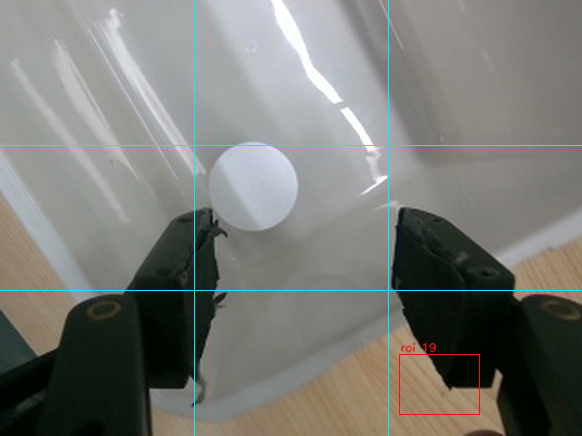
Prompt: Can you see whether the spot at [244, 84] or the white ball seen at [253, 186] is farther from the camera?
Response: The spot at [244, 84]

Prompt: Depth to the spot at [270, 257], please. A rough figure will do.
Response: 9 inches

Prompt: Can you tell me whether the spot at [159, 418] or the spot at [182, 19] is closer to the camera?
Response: The spot at [182, 19]

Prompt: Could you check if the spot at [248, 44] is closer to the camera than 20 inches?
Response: Yep

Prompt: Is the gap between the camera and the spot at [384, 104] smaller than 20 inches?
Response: Yep

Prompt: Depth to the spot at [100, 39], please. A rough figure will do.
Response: 8 inches

